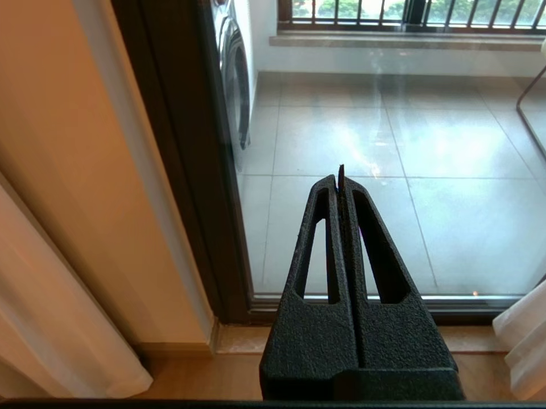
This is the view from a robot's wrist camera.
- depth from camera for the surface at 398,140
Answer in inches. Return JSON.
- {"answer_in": 29.5}
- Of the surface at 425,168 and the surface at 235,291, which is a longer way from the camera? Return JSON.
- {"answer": "surface at 235,291"}
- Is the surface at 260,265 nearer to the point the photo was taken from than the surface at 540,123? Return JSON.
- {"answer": false}
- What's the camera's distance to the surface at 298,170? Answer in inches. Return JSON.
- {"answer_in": 33.0}
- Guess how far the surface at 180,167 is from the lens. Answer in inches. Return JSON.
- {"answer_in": 27.4}
